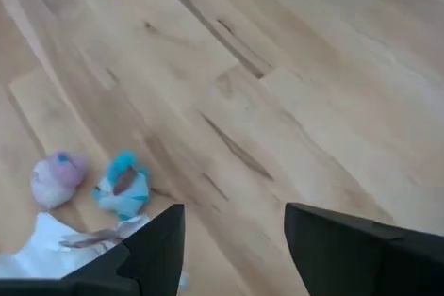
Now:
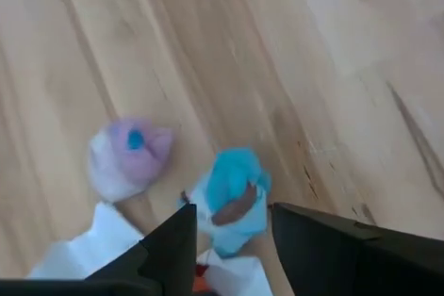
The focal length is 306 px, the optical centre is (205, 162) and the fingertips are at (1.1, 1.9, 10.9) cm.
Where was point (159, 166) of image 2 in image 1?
[80, 177]
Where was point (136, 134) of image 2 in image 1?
[63, 155]
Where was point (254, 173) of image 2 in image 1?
[133, 161]
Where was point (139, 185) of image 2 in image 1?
[67, 188]
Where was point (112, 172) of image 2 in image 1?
[49, 181]
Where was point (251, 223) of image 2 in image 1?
[137, 191]
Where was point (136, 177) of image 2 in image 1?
[65, 180]
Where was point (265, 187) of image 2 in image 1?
[144, 174]
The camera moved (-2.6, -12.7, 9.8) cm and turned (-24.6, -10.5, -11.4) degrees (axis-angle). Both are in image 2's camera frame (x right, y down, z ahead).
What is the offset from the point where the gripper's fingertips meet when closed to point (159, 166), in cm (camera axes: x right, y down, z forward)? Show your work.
Match in image 1: (80, 177)
Lens distortion: small
With the camera's turn undone = (80, 177) rotated by (24.6, 10.5, 11.4) degrees = (147, 22)
Parallax in y = 22 − 166 = -144 px
Pixels from centre = 22 − 162 = -140 px
Depth = (focal length × move down − pixels from centre × move ahead) / parallax = (306 × (-12.7) − (-140) × 9.8) / (-144) = (-3886.2 − (-1372)) / (-144) = -2514.2 / (-144) = 17.5 cm
Right of the camera = (x − centre x) × depth / focal length = (159 − 205) × 17.5 / 306 = -2.6 cm
Down from the camera = (y − centre y) × depth / focal length = (166 − 162) × 17.5 / 306 = 0.2 cm
Offset = (right, down, depth) − fingertips = (-2.6, 0.2, 17.5) − (1.1, 1.9, 10.9) = (-3.7, -1.7, 6.6) cm
Would the fingertips close on that exact spot? no
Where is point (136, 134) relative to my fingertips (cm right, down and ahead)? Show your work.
Match in image 1: (63, 155)
Lens distortion: small
With the camera's turn undone = (63, 155) rotated by (24.6, 10.5, 11.4) degrees = (132, -6)
Parallax in y = -6 − 134 = -140 px
Pixels from centre = -6 − 162 = -168 px
Depth = (focal length × move down − pixels from centre × move ahead) / parallax = (306 × (-12.7) − (-168) × 9.8) / (-140) = (-3886.2 − (-1646.4)) / (-140) = -2239.8 / (-140) = 16.0 cm
Right of the camera = (x − centre x) × depth / focal length = (136 − 205) × 16.0 / 306 = -3.6 cm
Down from the camera = (y − centre y) × depth / focal length = (134 − 162) × 16.0 / 306 = -1.5 cm
Offset = (right, down, depth) − fingertips = (-3.6, -1.5, 16.0) − (1.1, 1.9, 10.9) = (-4.7, -3.4, 5.1) cm
Would the fingertips close on that exact spot? no
